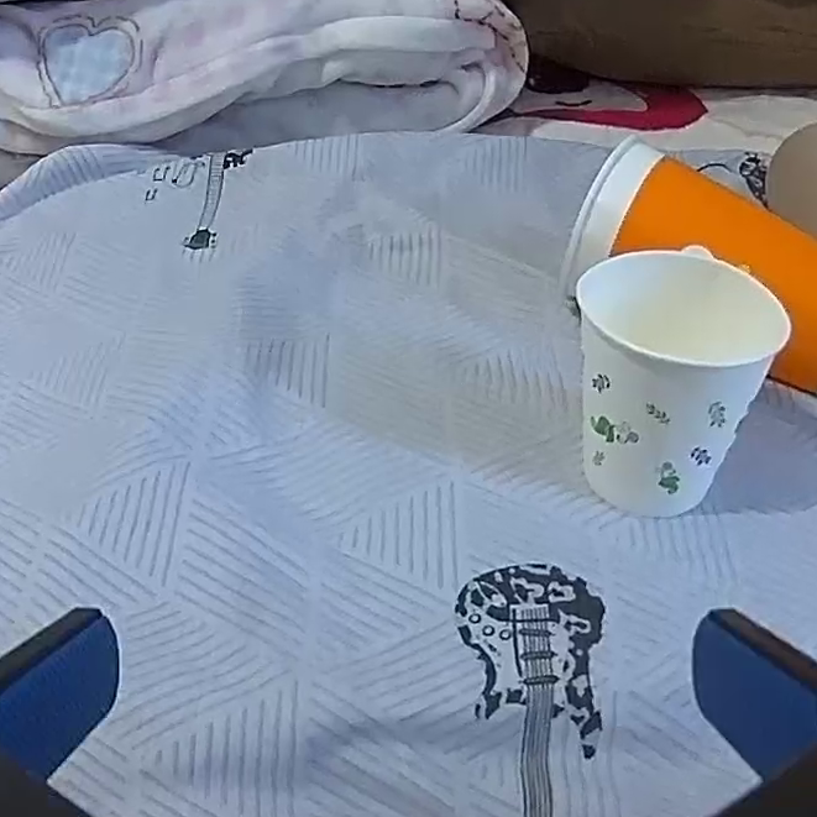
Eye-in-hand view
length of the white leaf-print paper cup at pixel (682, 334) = 9.6 centimeters
